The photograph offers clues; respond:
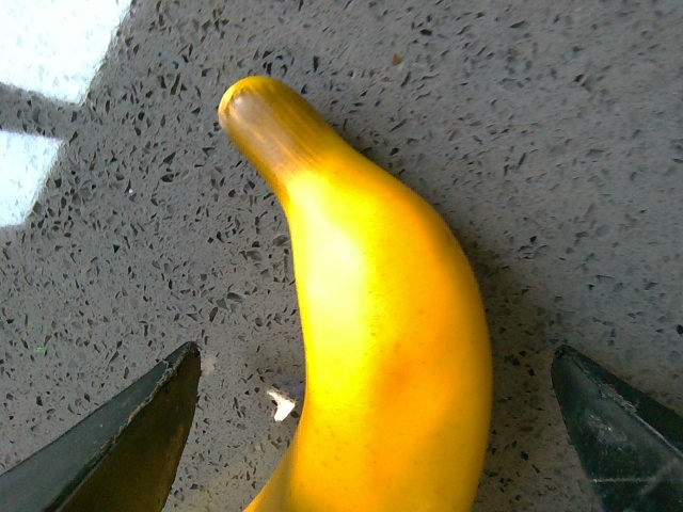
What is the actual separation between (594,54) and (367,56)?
0.177 feet

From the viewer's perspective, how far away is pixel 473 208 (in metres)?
0.107

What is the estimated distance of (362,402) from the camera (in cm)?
7.9

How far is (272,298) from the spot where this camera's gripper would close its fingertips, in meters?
0.031

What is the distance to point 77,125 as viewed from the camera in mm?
108

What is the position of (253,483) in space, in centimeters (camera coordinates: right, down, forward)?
(-2.6, 6.4, 12.2)

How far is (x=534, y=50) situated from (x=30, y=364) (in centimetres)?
15.8

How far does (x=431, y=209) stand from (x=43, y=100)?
0.101 meters

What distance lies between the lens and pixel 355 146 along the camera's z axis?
0.105 m

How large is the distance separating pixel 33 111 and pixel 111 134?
2.1 centimetres

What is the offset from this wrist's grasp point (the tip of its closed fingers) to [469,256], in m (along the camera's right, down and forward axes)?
(0.024, -0.024, 0.008)

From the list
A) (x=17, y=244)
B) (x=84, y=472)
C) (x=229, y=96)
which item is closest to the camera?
(x=84, y=472)

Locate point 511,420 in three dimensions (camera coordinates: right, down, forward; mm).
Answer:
(46, 43, 113)

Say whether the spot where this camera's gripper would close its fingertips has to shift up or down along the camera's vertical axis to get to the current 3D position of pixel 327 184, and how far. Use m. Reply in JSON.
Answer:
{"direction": "up", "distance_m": 0.038}

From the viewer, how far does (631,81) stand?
0.101 meters

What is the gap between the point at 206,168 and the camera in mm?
108

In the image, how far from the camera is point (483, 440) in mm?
82

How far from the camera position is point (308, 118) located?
0.088 meters

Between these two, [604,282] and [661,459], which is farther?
[604,282]

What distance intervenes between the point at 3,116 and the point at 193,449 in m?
0.102

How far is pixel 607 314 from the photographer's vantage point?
10.8cm

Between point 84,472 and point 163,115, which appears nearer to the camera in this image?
point 84,472

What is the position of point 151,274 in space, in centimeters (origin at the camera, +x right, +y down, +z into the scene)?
(-5.1, 0.4, 11.3)

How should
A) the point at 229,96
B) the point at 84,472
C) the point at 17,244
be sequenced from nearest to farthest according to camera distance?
the point at 84,472
the point at 229,96
the point at 17,244

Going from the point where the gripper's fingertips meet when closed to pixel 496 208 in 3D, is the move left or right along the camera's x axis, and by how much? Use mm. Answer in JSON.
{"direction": "right", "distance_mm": 31}

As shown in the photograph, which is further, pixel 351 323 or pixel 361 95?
pixel 361 95

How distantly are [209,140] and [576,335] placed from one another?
10.6 cm
